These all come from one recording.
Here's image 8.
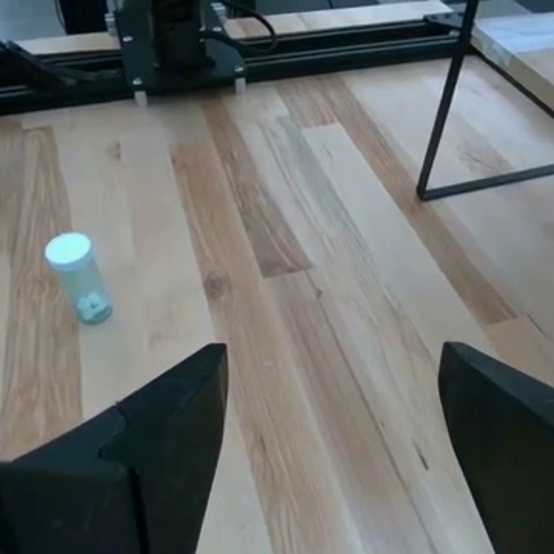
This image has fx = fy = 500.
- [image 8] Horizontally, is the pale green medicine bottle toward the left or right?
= left
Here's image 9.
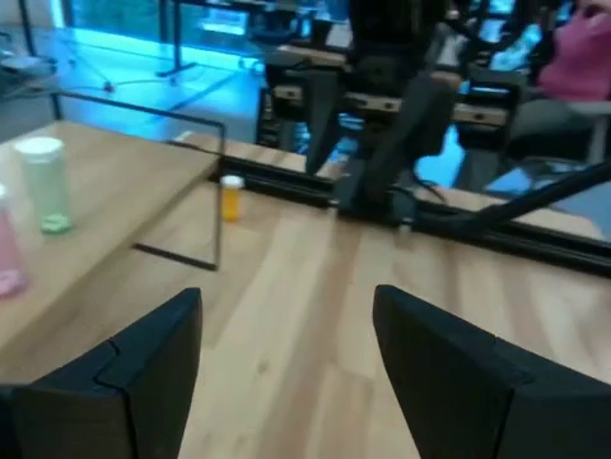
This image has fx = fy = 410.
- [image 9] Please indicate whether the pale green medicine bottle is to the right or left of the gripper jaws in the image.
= left
